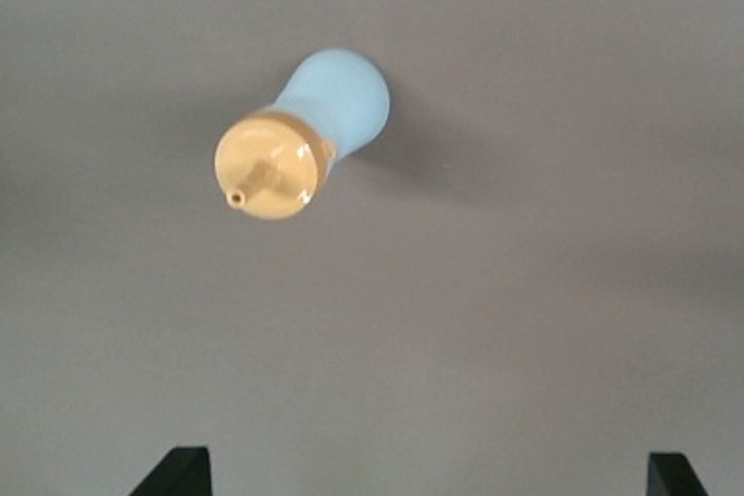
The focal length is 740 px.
* **the bottle at column 277, row 156 forward separation from the jaw tips along the gripper's pointing direction (cm):** 21.0
* **jaw alignment to the bottle at column 277, row 156 (cm; use signs: + is right and down):** (-8.9, -5.7)
